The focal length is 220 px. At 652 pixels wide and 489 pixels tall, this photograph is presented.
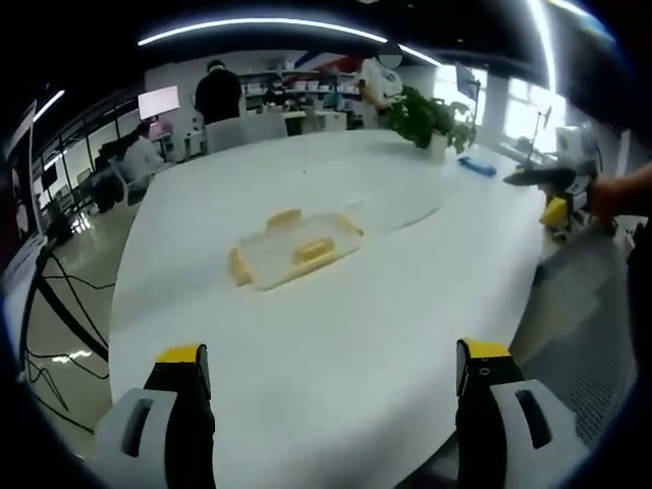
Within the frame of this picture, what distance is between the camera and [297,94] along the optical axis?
4.125 meters

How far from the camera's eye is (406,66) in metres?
4.162

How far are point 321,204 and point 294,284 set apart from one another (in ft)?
0.691

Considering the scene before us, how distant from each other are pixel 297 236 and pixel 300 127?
3.525 meters

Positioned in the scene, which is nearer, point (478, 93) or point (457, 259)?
point (457, 259)

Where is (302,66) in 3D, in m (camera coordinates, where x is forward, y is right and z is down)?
(3.924, -0.741, -4.345)

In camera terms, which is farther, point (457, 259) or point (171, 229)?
point (171, 229)

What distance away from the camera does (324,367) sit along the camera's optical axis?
0.182 metres

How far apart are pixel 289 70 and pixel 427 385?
18.850 ft

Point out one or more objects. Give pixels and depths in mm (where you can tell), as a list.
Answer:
- clear food container [293,250]
- plain white worktop [336,336]: 209 mm

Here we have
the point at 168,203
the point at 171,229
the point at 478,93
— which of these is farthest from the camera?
the point at 478,93

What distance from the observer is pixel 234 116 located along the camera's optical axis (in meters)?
1.925

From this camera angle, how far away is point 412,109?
0.681 meters

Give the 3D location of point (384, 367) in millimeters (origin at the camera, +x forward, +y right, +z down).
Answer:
(181, 51, 119)

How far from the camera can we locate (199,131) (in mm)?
2035

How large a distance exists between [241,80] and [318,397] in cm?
539.7

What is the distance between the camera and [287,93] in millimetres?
3876

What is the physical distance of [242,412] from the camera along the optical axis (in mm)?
138
